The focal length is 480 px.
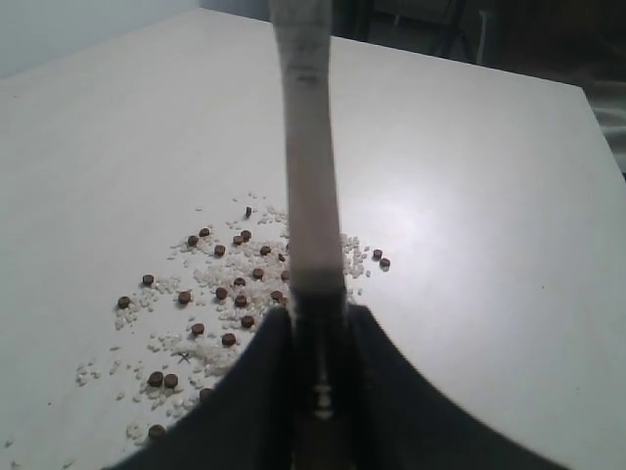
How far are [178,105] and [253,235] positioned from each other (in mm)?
241

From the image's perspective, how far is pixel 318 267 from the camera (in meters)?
0.092

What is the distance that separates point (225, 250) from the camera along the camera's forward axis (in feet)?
1.140

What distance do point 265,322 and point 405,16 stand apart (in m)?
3.484

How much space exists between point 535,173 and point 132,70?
19.10 inches

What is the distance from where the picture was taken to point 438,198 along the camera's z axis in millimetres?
448

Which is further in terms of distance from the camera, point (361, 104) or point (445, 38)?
point (445, 38)

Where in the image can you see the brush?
(311, 197)

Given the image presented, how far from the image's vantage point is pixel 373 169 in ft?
1.566

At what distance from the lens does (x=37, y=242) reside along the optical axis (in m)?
0.330

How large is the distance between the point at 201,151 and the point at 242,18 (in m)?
0.500

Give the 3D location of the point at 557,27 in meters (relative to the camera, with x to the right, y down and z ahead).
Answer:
(0.511, -0.385, 1.012)

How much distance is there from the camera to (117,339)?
27.4cm

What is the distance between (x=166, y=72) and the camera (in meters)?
0.608

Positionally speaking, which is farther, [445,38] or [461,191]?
[445,38]

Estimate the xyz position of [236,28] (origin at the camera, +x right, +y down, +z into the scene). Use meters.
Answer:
(-0.125, -0.306, 0.804)

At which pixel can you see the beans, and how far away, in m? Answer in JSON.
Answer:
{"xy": [221, 295], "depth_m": 0.308}

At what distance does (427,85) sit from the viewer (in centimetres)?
70.3

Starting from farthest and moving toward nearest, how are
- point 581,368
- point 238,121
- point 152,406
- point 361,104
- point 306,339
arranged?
1. point 361,104
2. point 238,121
3. point 581,368
4. point 152,406
5. point 306,339
